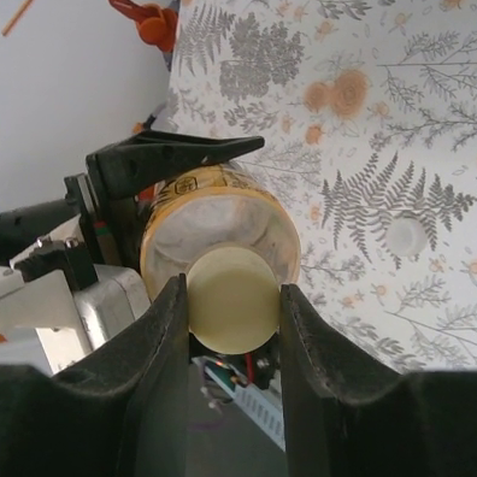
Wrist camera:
Want to know: the loose cap seen at column 405, row 233 or the held cap seen at column 231, row 299, nearer the gripper tips? the held cap
